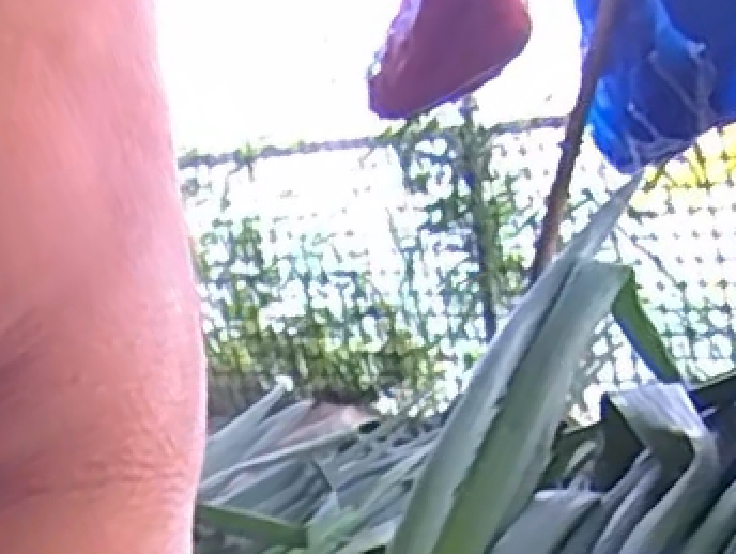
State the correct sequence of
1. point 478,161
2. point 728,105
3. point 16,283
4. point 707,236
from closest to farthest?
1. point 16,283
2. point 728,105
3. point 707,236
4. point 478,161

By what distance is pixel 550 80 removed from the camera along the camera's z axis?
5.911ft

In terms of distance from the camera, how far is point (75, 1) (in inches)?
7.93

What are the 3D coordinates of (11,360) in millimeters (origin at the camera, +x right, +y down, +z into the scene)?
(-60, 14, 206)

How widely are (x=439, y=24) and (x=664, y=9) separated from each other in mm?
353

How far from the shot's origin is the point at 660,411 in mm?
608

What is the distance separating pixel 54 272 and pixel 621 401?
0.476 metres

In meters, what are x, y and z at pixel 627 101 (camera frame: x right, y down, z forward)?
(0.355, -0.239, 1.647)

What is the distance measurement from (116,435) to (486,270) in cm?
178.8

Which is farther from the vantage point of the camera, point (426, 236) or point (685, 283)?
point (426, 236)

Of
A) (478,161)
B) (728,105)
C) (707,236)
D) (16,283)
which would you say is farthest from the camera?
(478,161)

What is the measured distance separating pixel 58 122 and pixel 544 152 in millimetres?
1666

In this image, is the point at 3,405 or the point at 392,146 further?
the point at 392,146

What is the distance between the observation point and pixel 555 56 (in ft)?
5.880

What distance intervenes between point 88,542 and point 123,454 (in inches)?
0.65

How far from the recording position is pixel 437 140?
1964mm

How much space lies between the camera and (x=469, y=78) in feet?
5.776

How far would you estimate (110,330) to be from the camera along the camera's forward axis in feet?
0.708

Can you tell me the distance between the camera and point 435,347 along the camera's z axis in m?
2.077

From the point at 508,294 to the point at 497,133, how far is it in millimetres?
260

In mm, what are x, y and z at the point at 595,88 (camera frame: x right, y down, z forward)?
(323, -266, 1710)

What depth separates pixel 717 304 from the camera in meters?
1.799
